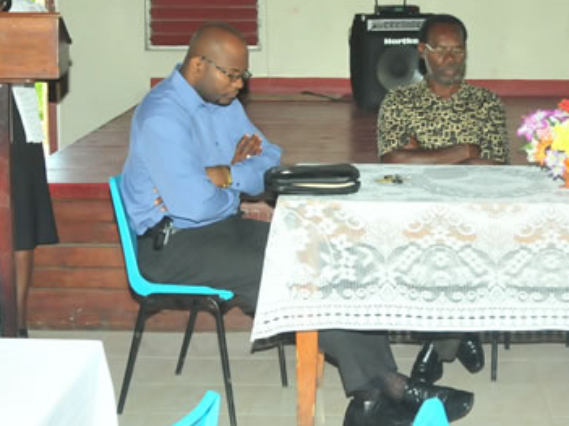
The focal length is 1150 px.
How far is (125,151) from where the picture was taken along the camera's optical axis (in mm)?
6468

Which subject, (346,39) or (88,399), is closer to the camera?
(88,399)

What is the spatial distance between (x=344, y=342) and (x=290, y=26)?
528 centimetres

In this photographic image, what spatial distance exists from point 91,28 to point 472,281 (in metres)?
5.85

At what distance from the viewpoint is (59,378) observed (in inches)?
85.7

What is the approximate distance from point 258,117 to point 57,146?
79.1 inches

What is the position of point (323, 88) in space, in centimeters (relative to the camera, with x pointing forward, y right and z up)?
(872, 30, 95)

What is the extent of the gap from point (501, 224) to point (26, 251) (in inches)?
77.2

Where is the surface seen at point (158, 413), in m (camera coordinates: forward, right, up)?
(4.00, -0.43, -0.68)

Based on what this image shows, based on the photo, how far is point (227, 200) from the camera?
3.89 metres

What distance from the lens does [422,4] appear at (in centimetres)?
857

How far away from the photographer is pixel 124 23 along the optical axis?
872 centimetres

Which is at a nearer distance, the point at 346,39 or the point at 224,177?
the point at 224,177

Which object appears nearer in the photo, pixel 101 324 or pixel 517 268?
pixel 517 268

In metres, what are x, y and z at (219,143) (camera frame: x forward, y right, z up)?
(4.02, -0.22, 0.24)

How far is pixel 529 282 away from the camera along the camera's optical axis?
350 centimetres

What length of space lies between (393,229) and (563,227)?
518mm

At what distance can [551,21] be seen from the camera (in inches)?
336

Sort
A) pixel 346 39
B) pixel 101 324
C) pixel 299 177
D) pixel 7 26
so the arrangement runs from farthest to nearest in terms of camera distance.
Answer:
pixel 346 39 → pixel 101 324 → pixel 299 177 → pixel 7 26

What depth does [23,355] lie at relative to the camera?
2299 mm

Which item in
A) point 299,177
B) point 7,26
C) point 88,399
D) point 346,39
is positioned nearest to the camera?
point 88,399

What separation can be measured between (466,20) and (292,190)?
5420 millimetres

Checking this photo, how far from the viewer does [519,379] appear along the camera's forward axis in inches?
168
